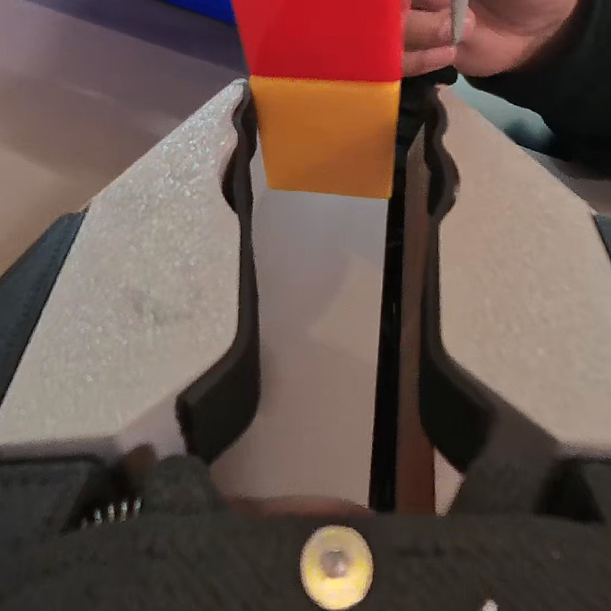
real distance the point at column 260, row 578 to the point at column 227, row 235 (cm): 4.6
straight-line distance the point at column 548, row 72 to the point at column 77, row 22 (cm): 22.8
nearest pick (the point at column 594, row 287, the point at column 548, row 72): point at column 594, row 287
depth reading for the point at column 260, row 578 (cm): 5.7
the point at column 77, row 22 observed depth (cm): 27.2
